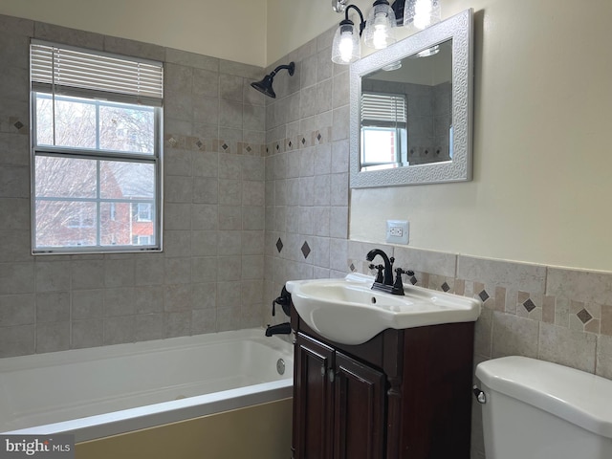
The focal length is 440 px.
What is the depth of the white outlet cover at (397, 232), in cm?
192.6
